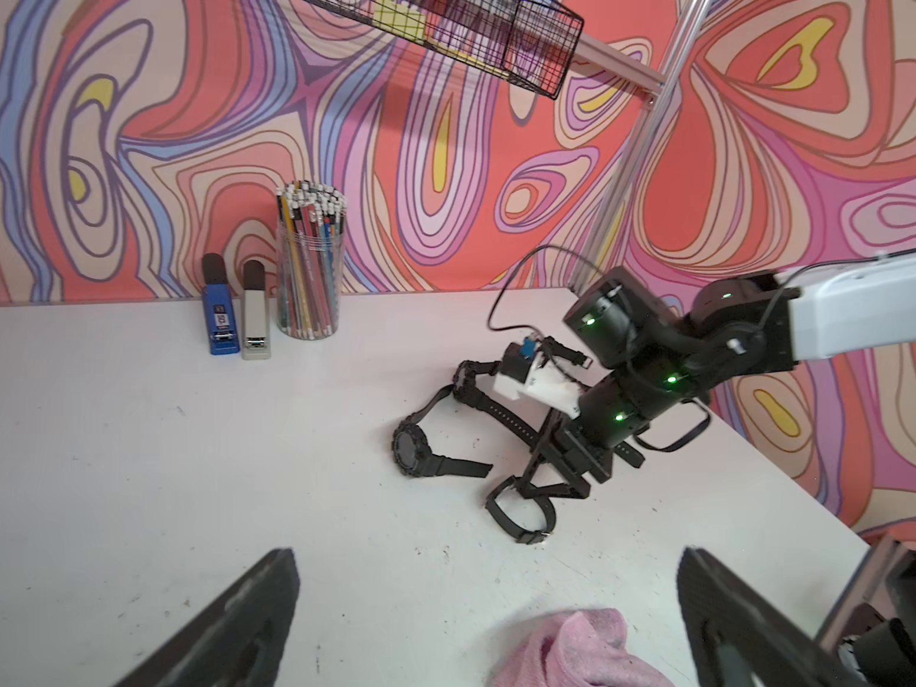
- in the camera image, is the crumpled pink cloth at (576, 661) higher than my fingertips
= no
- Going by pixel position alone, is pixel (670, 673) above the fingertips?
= no
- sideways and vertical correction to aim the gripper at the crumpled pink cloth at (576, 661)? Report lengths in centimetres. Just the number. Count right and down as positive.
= [+6.9, +24.0]
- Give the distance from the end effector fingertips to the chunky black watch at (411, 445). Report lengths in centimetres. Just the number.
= 35.3
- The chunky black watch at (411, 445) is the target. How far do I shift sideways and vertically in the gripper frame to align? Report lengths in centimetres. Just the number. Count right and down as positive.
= [-7.9, +19.7]
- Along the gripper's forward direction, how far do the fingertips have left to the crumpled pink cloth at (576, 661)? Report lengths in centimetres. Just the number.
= 10.2
